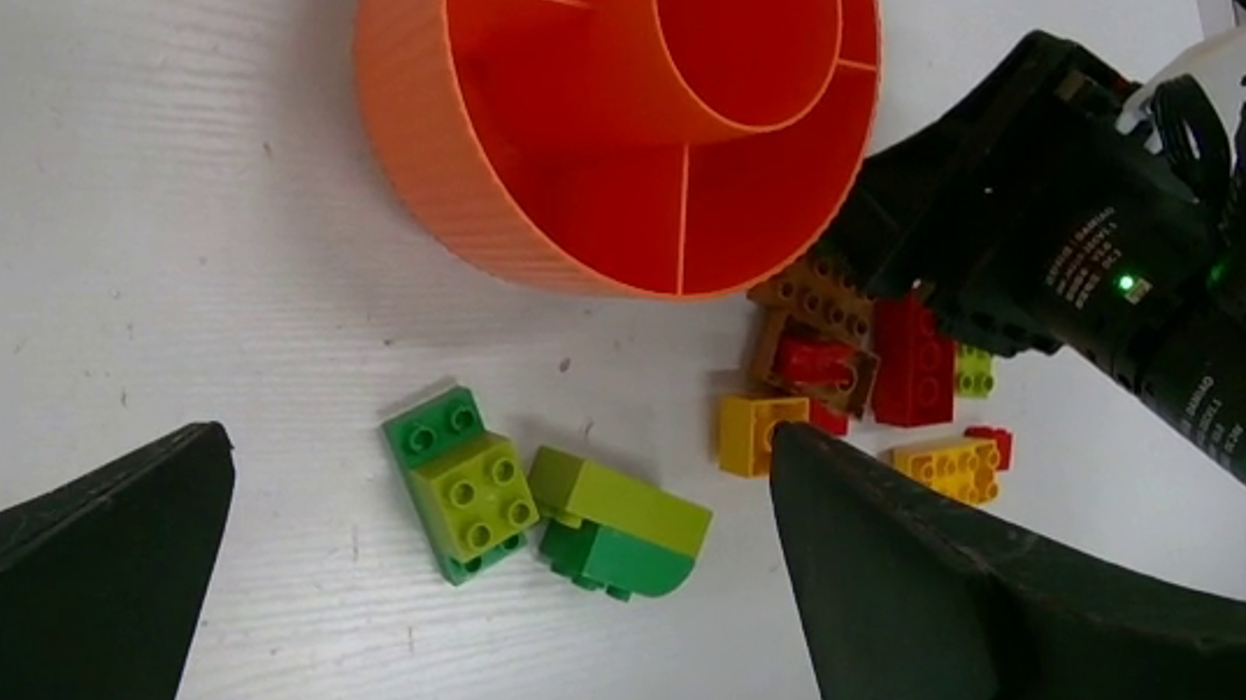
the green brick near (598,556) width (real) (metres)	0.02
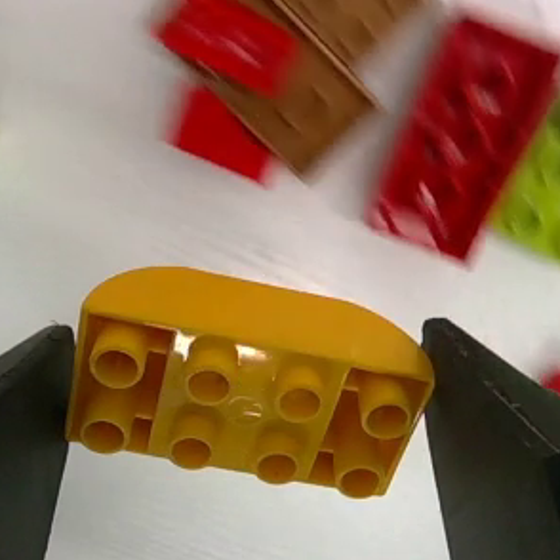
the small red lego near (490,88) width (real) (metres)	0.03
